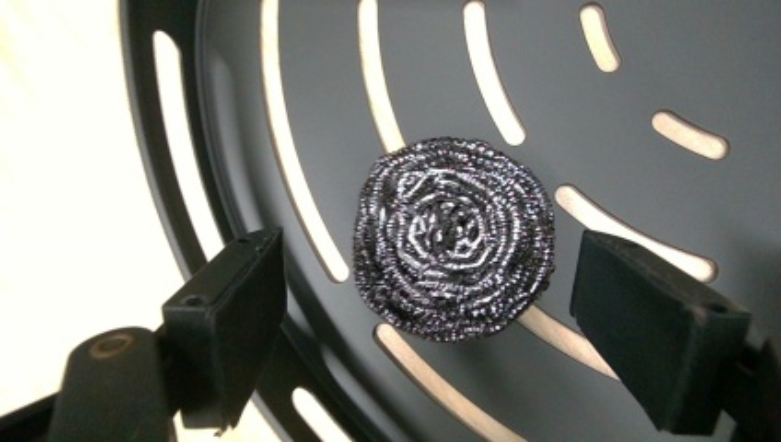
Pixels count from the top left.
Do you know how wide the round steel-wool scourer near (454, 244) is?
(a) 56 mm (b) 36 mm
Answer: a
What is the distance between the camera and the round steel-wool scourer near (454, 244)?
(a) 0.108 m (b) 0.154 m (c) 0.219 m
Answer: a
